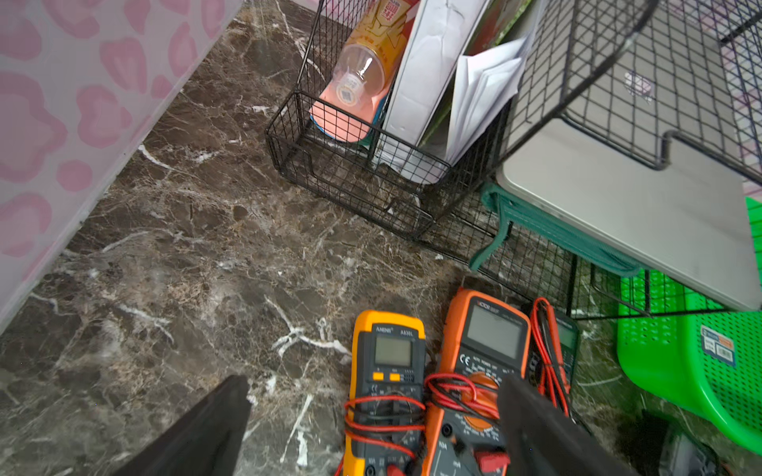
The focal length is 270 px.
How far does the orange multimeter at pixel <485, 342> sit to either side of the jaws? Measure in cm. Approximately 11.4 cm to the right.
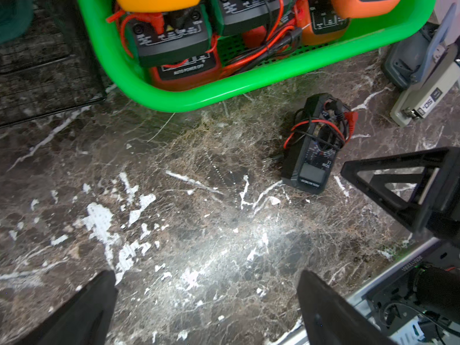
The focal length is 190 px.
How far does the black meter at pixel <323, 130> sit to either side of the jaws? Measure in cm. Approximately 15.1 cm to the right.
